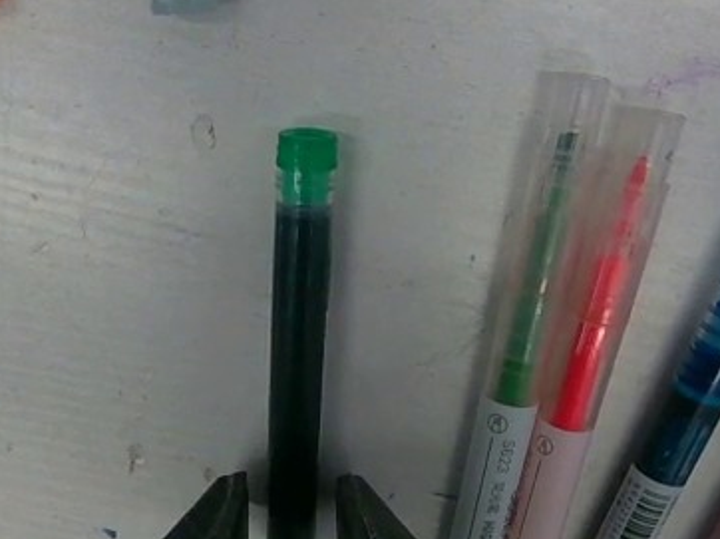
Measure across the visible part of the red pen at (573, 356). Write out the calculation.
Real span ≈ 1.1 cm
Edge pixels: (547, 348), (611, 368)
Span in pixels = sqrt((611 - 547)^2 + (368 - 348)^2) = 67 px
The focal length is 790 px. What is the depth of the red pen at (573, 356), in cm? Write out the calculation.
Distance from the camera = focal length * real span / span in pixels = 790 * 1.1 / 67 = 13.0 cm
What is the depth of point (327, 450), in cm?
14.8
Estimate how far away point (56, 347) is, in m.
0.144
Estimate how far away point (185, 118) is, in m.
0.124
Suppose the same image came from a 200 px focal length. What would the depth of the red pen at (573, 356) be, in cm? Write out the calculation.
Distance from the camera = focal length * real span / span in pixels = 200 * 1.1 / 67 = 3.3 cm
